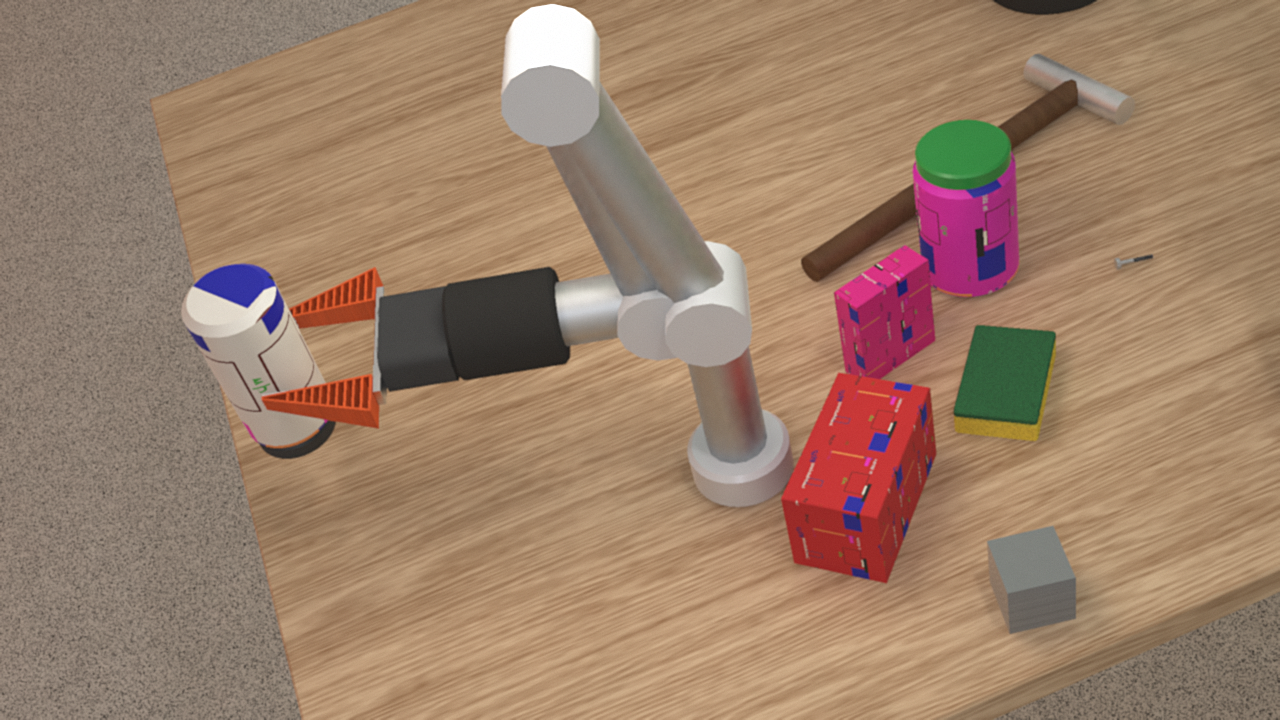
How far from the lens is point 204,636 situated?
230.8 centimetres

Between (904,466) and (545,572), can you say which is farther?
(545,572)

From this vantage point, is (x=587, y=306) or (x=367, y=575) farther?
(x=367, y=575)

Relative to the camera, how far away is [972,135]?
4.157 feet

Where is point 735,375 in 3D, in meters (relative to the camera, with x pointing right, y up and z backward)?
(0.068, -0.011, -1.138)

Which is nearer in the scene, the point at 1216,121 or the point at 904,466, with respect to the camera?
the point at 904,466

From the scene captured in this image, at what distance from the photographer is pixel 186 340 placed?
2.796 meters

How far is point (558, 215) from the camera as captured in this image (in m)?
1.510

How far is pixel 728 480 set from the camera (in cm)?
119.1

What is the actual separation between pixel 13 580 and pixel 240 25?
153.2 cm

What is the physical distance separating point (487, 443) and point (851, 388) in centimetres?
31.7

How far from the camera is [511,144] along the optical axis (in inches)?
63.22

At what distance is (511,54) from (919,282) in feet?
1.393

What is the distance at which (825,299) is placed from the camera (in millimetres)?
1357

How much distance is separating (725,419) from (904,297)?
0.187m

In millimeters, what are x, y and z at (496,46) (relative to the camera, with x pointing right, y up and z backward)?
(-156, 342, -1741)

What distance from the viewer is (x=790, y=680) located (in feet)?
3.594

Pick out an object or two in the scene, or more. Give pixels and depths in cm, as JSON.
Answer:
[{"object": "block", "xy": [1032, 579], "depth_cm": 106.0}, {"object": "box", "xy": [860, 477], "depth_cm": 111.4}]
